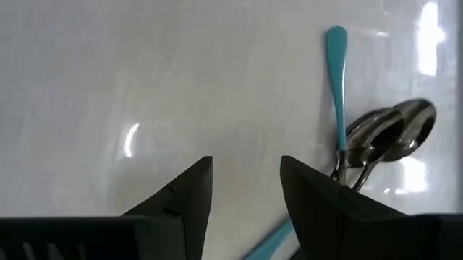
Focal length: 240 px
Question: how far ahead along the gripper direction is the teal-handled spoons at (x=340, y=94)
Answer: 87 mm

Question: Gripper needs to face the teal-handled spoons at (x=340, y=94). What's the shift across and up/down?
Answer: 75 mm right and 17 mm up

